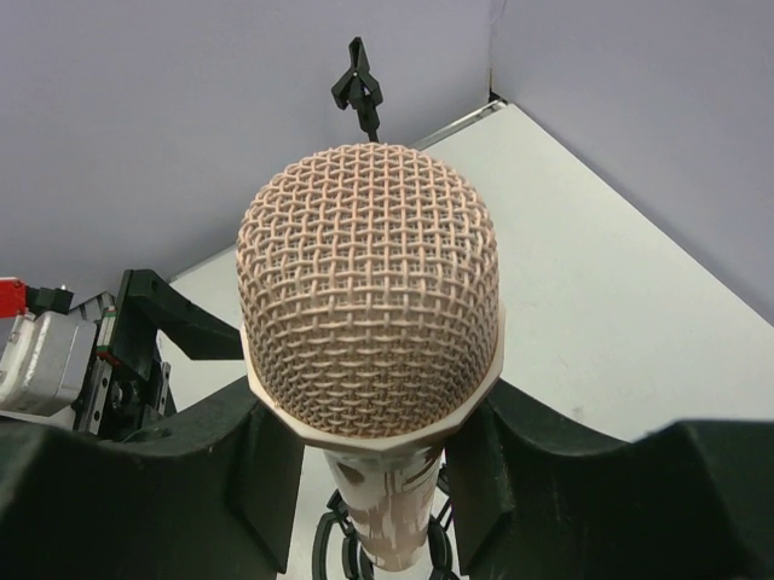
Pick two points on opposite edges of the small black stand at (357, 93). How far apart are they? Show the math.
Actual span: about 5.1 cm
Edge pixels: (335, 102), (379, 85)
Span in the image = sqrt((379 - 335)^2 + (102 - 85)^2) = 47 px
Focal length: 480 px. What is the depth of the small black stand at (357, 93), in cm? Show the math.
Depth = focal length * actual span / span in the image = 480 * 5.1 / 47 = 52.1 cm
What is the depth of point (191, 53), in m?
0.574
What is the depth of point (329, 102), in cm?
72.4
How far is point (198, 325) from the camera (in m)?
0.339
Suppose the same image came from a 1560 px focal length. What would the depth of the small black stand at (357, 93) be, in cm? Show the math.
Depth = focal length * actual span / span in the image = 1560 * 5.1 / 47 = 169.3 cm
